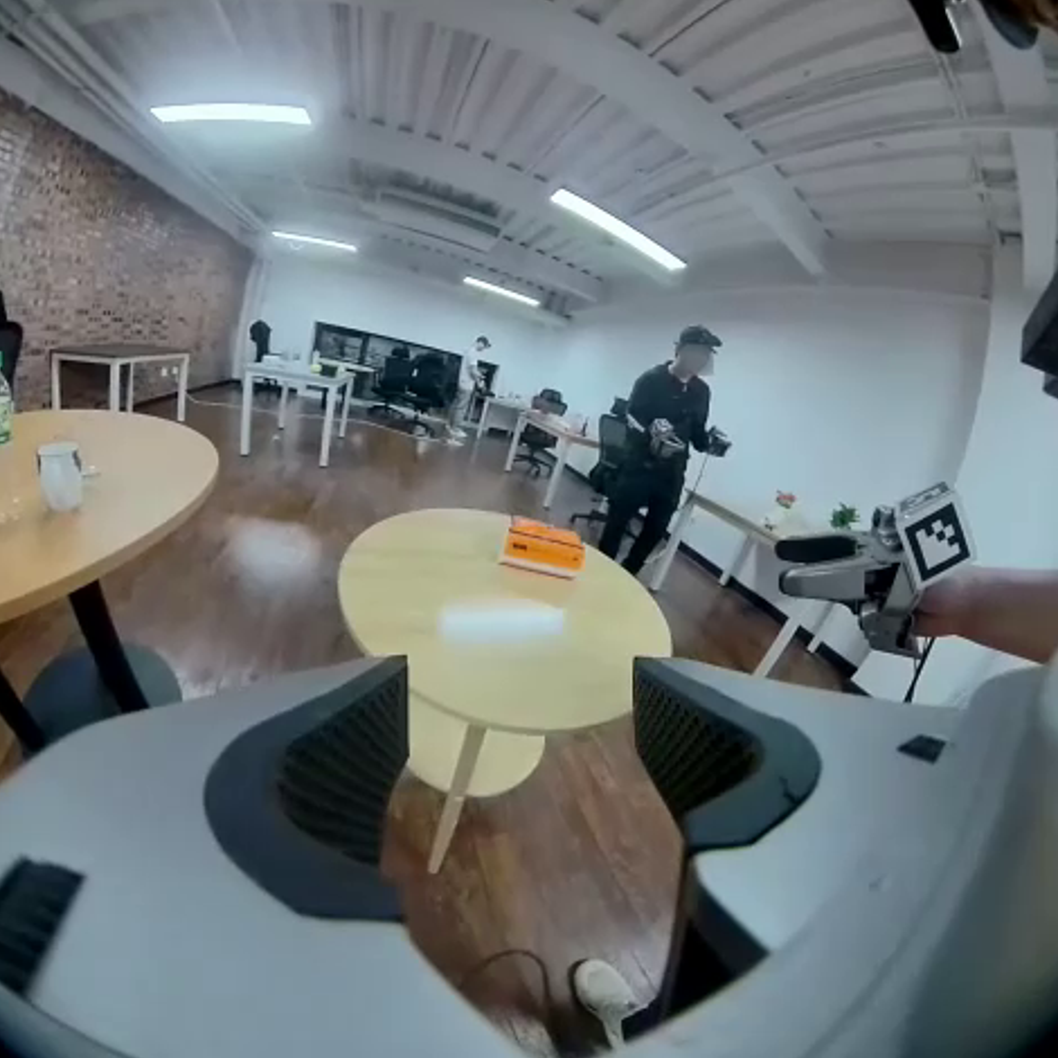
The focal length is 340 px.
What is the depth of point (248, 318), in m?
4.263
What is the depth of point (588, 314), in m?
5.057
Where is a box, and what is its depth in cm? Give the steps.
Position in the image: (543, 545)
Endpoints: (506, 539), (584, 559)
Apparent size = √((584 − 506)² + (559 − 539)²) = 81 px
Physical size ≈ 15.3 cm
Depth = focal length × physical size ÷ apparent size = 340 × 15.3 ÷ 81 = 64.2 cm
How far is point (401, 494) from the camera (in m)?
2.550
